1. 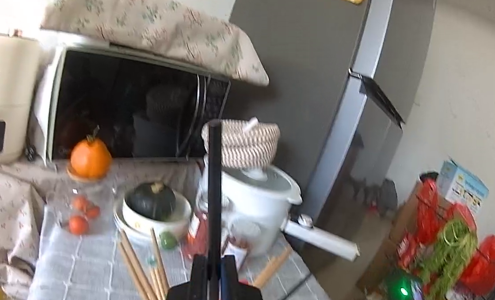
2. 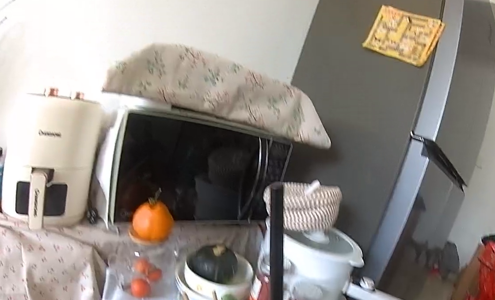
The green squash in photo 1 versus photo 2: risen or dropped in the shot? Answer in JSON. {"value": "risen"}
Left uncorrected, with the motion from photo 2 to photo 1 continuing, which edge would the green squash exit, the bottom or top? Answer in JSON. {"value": "top"}
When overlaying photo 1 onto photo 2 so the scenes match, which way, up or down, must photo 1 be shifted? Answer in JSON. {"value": "down"}
